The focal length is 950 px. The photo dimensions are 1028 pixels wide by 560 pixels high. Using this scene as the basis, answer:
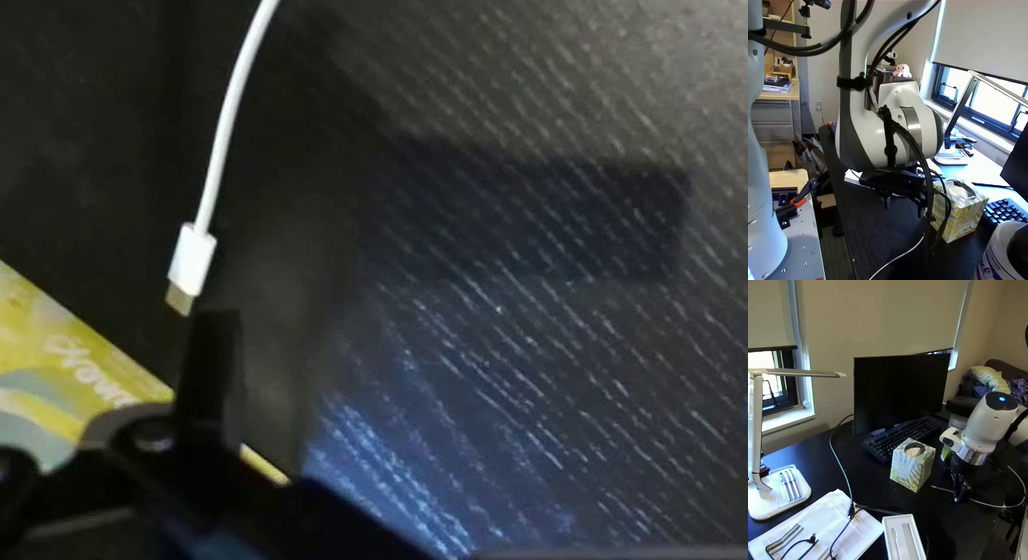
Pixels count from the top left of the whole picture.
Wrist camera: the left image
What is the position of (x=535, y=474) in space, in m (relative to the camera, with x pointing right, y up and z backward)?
(0.042, -0.051, -0.254)

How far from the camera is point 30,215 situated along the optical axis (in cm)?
23.6

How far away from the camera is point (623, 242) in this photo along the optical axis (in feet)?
0.727

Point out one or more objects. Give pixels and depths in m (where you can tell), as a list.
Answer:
- small plug (191, 257): 0.234 m
- thin white cable (254, 41)

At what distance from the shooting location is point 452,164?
0.218 m

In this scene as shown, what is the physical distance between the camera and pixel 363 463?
258 mm

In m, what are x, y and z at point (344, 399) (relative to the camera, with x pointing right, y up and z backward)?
(-0.008, -0.031, -0.250)

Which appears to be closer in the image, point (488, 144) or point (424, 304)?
point (488, 144)

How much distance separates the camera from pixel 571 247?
0.223m

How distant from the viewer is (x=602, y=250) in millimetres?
223

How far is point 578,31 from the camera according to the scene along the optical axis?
0.201 metres

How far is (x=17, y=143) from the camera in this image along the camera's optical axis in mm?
227

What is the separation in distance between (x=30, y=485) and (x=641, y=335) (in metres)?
0.162

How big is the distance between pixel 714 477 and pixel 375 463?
8.6 cm

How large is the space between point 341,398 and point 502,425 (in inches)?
1.65

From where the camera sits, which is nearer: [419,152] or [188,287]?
[419,152]

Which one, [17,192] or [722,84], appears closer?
[722,84]
